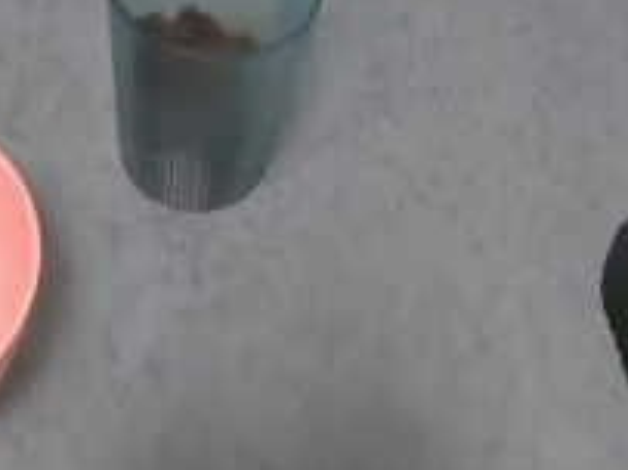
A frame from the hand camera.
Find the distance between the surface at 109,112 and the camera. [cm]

~48.7 centimeters

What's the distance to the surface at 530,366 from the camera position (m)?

~0.443 meters

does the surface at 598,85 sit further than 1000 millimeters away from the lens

no

